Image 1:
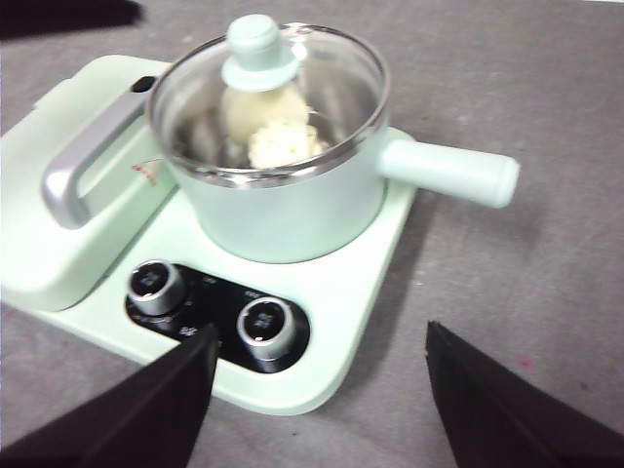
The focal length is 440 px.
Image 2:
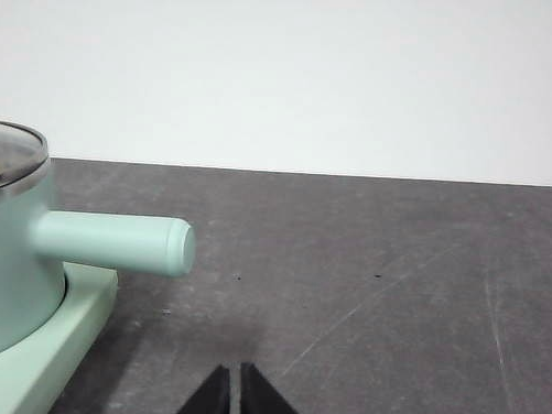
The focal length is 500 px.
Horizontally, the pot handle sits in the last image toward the left.
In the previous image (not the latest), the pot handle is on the right.
